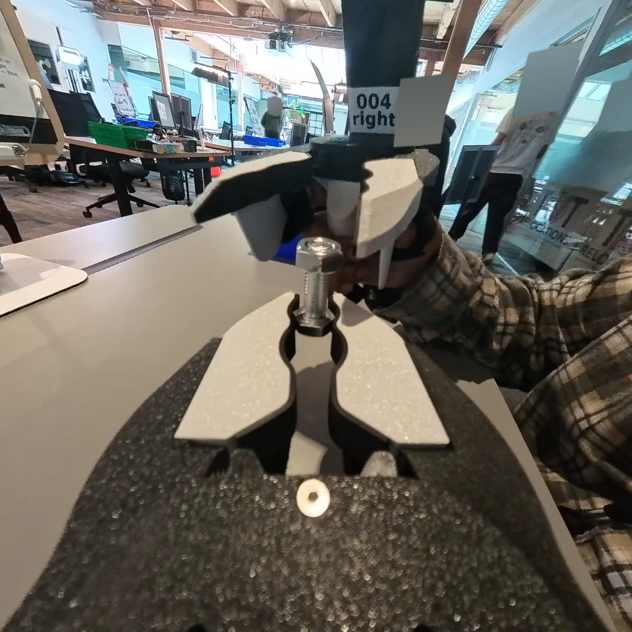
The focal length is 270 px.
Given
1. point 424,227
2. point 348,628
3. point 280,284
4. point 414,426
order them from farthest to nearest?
point 280,284, point 424,227, point 414,426, point 348,628

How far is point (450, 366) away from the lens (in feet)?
1.065

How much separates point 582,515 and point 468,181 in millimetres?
1749

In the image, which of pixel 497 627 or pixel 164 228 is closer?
pixel 497 627

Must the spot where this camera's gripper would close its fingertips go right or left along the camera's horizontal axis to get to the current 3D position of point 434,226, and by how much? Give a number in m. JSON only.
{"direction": "right", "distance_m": 0.087}

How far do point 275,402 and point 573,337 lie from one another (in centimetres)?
35.6

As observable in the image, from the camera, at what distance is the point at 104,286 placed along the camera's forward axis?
14.80 inches

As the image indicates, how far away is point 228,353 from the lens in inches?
3.44

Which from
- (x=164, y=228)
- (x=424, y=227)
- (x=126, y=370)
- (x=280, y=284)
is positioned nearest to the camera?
(x=424, y=227)

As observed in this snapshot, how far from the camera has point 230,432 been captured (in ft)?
0.211

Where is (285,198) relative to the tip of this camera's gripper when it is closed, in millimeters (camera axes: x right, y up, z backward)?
(-19, 65, -27)

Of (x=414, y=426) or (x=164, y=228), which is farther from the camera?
(x=164, y=228)

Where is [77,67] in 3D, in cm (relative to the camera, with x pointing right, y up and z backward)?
(-341.4, 356.1, -380.2)

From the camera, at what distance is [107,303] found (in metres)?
0.343

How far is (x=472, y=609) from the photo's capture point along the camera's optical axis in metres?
0.038

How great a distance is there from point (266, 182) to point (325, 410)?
200 mm

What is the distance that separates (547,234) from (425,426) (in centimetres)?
417.1

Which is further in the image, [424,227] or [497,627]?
[424,227]

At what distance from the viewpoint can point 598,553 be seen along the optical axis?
18.3cm

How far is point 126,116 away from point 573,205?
6.449m

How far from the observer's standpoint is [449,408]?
7.2 centimetres

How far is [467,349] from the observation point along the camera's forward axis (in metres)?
0.330

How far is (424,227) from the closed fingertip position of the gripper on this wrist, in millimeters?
92

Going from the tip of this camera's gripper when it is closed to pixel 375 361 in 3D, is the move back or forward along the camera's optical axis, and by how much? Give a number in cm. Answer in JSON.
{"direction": "back", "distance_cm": 5.8}

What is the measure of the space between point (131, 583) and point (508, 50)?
23.564 feet

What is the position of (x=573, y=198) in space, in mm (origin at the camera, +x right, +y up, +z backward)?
(2760, 1262, -2845)

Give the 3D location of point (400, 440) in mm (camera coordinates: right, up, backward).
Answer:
(20, -30, -63)
